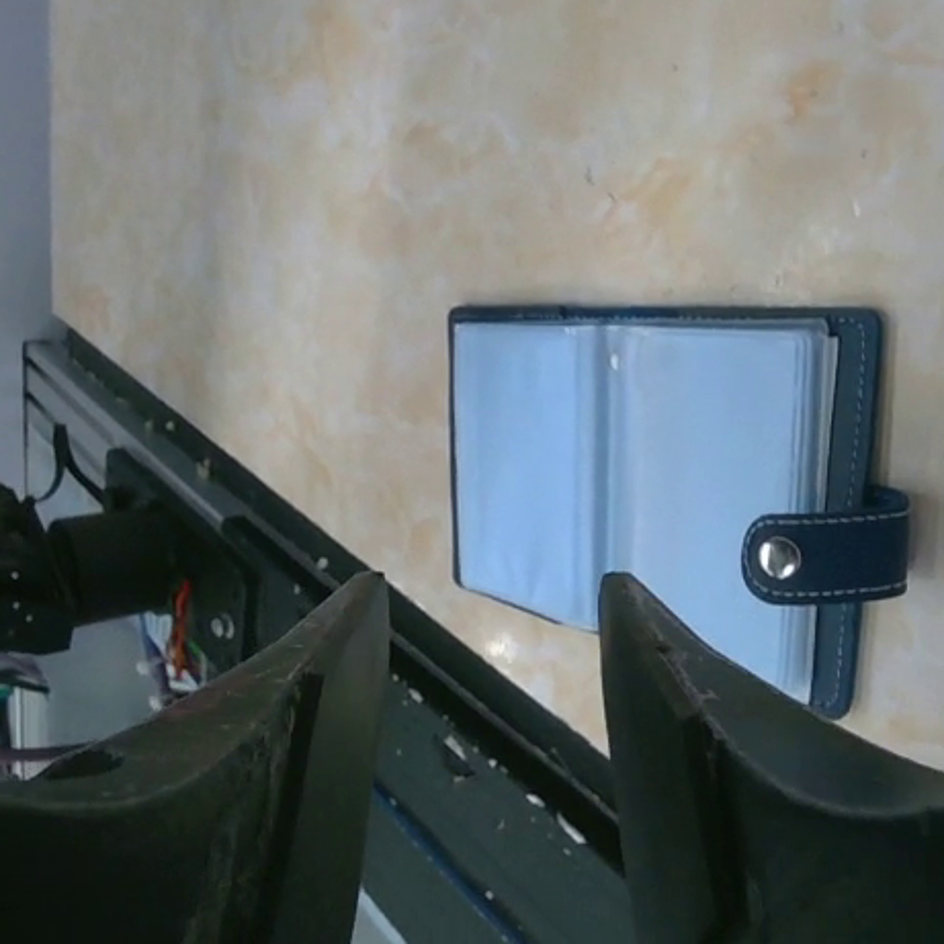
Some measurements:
the card holder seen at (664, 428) horizontal side vs hand ... right
fingertips to the card holder along approach axis (inches) ... 3.5
